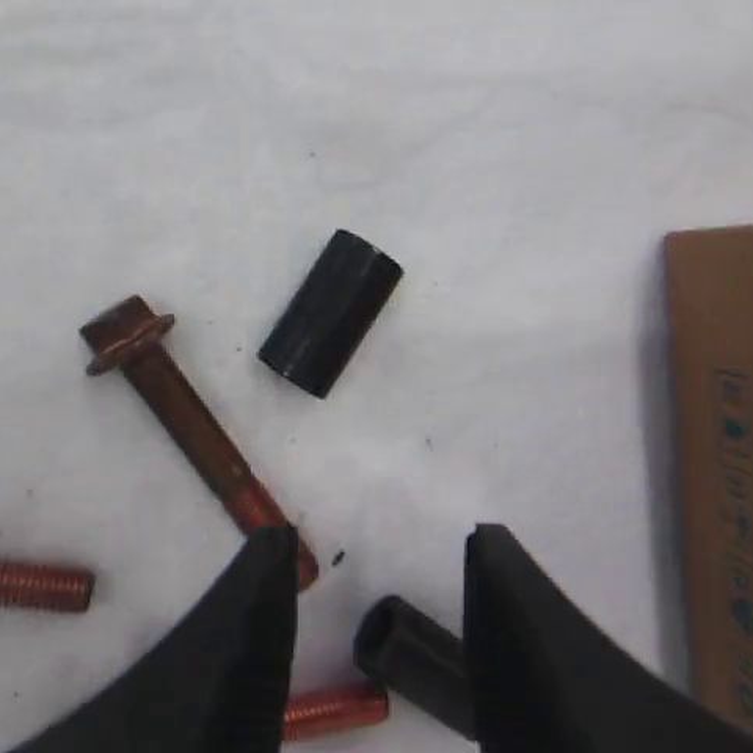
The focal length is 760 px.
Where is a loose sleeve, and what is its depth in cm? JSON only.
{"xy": [413, 651], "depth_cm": 16.8}
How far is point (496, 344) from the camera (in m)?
0.179
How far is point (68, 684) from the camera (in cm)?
16.2
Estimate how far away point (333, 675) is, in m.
0.176
